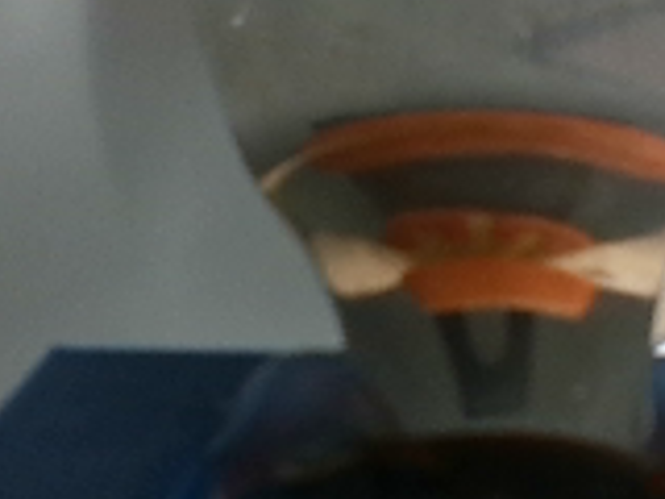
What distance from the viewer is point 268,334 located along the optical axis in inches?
4.77

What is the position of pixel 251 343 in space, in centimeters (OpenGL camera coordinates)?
(-0.8, -0.9, -12.1)

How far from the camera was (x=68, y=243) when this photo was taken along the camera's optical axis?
0.398 feet

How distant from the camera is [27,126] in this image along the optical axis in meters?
0.122

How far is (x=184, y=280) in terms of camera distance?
12.1 cm

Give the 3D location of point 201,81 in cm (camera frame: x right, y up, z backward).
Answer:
(-1.3, 1.6, -12.4)

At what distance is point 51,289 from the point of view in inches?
4.75

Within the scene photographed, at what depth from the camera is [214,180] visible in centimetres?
12.3

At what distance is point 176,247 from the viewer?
122 millimetres

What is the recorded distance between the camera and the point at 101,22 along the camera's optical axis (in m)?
0.124

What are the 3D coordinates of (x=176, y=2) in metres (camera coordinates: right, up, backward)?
(-0.015, 0.024, -0.124)

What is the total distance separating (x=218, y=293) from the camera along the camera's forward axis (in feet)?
0.398
